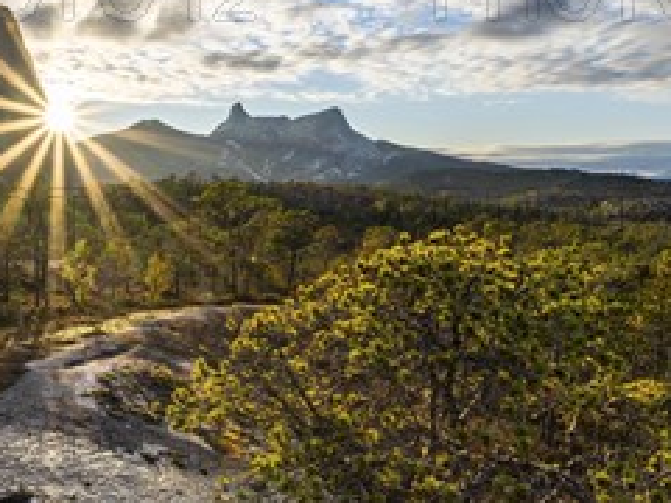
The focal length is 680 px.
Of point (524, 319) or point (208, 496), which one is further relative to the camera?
point (208, 496)

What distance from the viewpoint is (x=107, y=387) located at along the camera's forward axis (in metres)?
27.7

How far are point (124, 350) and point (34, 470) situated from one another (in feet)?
53.2

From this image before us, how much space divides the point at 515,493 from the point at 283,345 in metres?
3.04

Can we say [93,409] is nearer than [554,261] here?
No

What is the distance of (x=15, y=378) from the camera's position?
87.4 feet

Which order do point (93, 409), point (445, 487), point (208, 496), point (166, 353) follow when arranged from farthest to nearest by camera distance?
point (166, 353) → point (93, 409) → point (208, 496) → point (445, 487)

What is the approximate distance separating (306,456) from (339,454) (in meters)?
0.38

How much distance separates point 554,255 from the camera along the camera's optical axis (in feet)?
28.9

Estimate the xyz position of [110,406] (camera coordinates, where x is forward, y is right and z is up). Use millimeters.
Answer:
(25967, -9134, -6378)

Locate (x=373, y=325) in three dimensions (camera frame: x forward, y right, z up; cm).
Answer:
(812, 33, -88)

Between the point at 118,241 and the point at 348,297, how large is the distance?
198 feet

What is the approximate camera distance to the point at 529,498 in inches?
329

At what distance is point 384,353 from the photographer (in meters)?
7.96

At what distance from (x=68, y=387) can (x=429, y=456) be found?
74.0 feet

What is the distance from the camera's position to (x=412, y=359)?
8.08 meters

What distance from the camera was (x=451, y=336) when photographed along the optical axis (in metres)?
8.22

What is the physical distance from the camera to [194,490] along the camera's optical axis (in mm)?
20914

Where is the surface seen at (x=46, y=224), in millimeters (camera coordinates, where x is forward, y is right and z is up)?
(53812, -24568, 2280)

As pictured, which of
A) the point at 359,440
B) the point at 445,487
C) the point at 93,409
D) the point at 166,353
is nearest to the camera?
the point at 445,487

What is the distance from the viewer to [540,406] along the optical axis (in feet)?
27.9

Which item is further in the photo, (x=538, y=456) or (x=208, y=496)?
(x=208, y=496)

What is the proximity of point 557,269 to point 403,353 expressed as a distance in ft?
6.16
